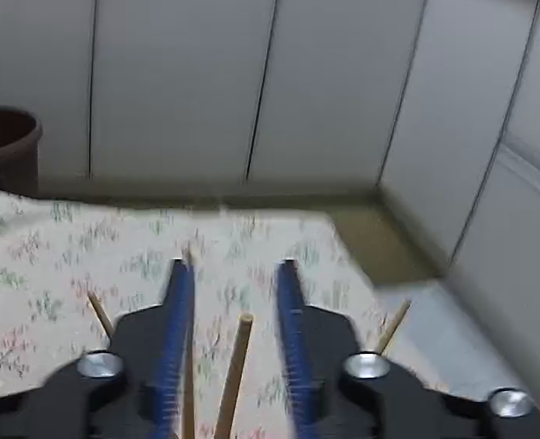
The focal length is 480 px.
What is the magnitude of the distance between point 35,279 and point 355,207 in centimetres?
105.0

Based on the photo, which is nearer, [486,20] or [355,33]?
[486,20]

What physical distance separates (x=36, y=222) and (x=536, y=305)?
87.5cm

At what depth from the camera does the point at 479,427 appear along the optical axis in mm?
72

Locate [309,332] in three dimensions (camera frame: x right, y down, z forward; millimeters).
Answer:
(8, 23, 95)

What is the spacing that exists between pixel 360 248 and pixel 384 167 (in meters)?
0.277

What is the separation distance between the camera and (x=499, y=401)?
0.073 m

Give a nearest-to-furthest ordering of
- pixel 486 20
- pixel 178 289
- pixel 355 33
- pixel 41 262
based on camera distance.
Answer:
1. pixel 178 289
2. pixel 41 262
3. pixel 486 20
4. pixel 355 33

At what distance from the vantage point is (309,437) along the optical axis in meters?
0.071

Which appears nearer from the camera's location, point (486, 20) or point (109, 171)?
point (486, 20)

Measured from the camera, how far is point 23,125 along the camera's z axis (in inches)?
33.33

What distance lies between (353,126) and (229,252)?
767 millimetres

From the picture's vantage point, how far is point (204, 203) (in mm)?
1215

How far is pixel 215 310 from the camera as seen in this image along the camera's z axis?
493 millimetres

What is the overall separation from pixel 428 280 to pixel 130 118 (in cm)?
81.8

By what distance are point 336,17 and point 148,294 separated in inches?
32.97

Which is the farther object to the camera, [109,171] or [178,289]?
[109,171]

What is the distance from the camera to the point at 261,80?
1088 mm

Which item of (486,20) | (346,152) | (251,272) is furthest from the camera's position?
(346,152)

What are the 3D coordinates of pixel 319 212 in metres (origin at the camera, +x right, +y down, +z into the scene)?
(0.136, -0.018, 1.321)

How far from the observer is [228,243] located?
59.1 cm

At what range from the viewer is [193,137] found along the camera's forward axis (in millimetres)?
1119

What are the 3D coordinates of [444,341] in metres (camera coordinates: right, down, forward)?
(0.378, 0.271, 0.965)
